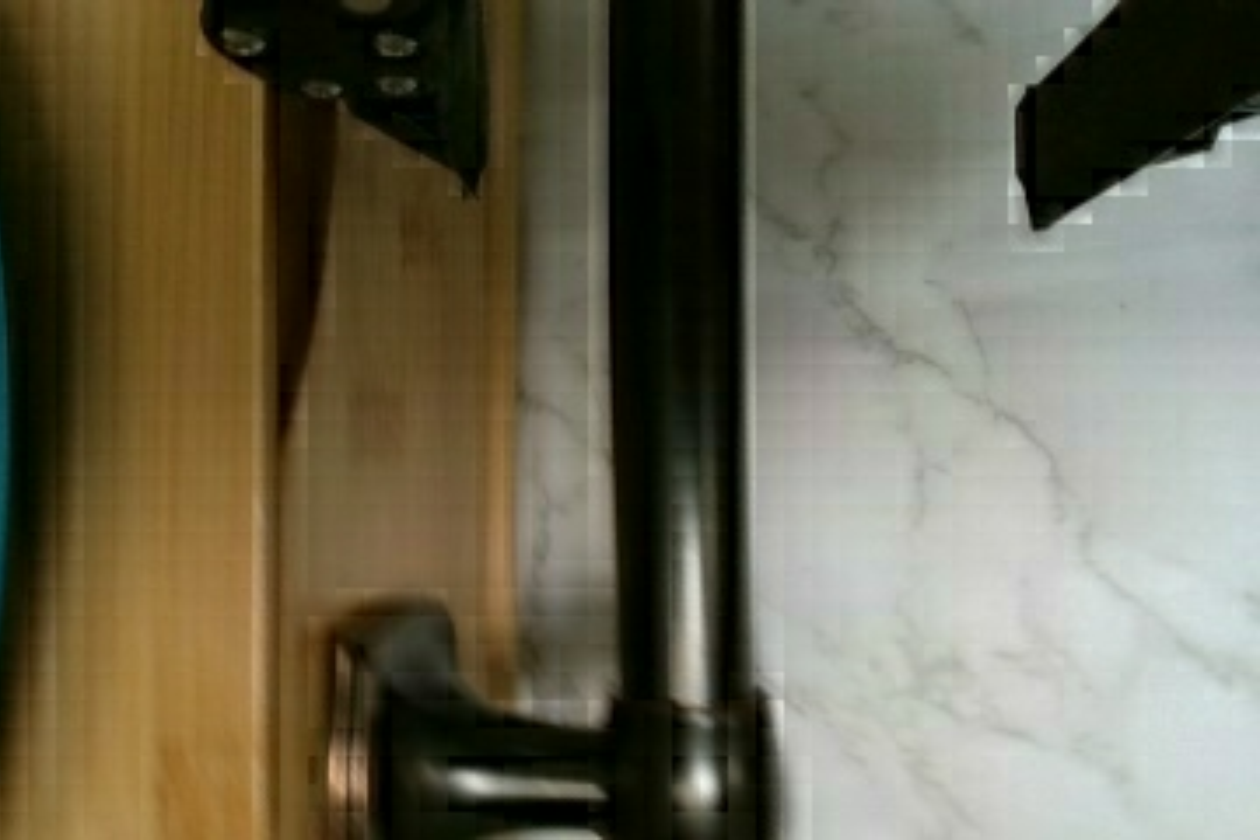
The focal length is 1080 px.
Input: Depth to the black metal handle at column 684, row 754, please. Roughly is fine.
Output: 0.16 m
